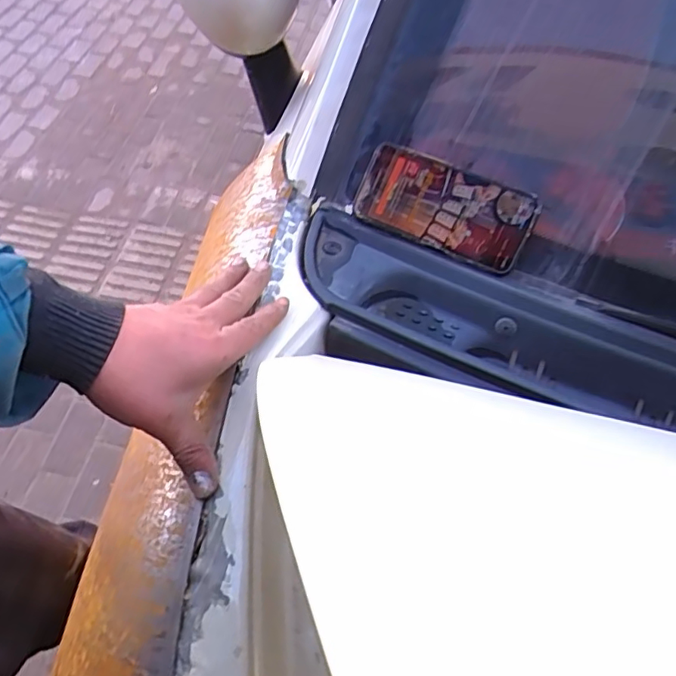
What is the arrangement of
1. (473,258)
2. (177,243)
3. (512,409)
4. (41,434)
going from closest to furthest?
(512,409), (473,258), (41,434), (177,243)

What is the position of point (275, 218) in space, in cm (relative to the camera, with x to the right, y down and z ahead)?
(-6.1, -11.8, 56.4)

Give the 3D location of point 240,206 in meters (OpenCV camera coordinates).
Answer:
(-0.102, -0.139, 0.603)

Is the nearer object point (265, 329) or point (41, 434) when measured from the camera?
point (265, 329)

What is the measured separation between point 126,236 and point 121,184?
279 millimetres

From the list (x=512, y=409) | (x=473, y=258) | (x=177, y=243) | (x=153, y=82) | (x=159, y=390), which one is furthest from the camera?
(x=153, y=82)

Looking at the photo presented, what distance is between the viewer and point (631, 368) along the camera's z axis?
18.83 inches

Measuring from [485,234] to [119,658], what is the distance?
429 millimetres

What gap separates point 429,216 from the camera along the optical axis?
530mm

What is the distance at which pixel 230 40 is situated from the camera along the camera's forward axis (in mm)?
675

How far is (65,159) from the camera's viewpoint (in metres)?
2.14

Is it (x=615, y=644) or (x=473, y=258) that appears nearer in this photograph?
(x=615, y=644)

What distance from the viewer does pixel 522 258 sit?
0.51 meters

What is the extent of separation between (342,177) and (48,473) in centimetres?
120.7

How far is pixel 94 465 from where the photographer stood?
1.43 metres

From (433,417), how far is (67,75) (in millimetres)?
2635

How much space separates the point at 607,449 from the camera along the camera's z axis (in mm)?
399

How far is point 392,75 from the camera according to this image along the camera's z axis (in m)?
0.57

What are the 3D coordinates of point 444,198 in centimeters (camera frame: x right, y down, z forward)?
(9.7, -12.7, 52.2)

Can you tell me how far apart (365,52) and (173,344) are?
0.36 m

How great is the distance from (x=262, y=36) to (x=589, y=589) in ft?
2.10

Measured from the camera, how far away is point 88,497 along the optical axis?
54.96 inches
